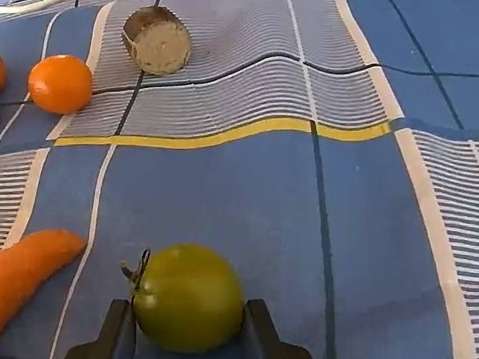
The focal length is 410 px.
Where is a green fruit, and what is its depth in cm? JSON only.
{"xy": [186, 291], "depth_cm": 11.0}
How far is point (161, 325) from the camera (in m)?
0.111
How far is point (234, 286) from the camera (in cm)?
11.4
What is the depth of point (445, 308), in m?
0.108
